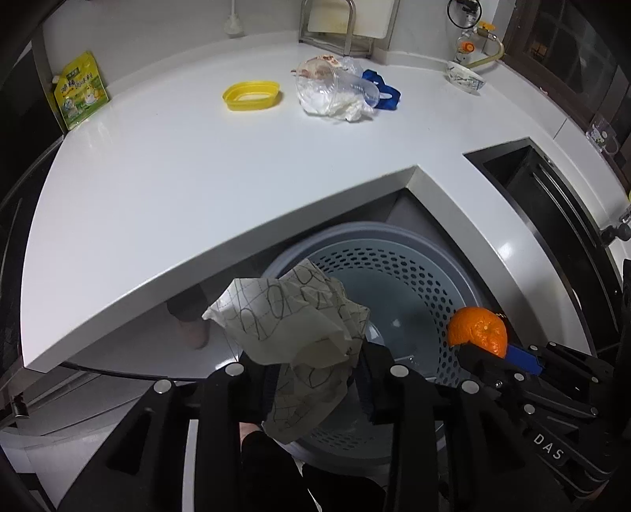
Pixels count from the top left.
Can you tell me which is farther away, the point at x=198, y=128 or the point at x=146, y=209?
the point at x=198, y=128
Need to know the nearer one: the point at x=465, y=386 or the point at x=286, y=415.
the point at x=465, y=386
Estimate how far from the lens the point at x=346, y=182 is. Answer in cm. Roughly is fine. Spell it out.
twenty centimetres
what is distance between the point at x=198, y=128 and the point at x=180, y=159
Answer in cm. Roughly is fine. Spell it out.
six centimetres
Are the camera and the point at x=180, y=159 separated by more than 38 centimetres? (yes/no)
no
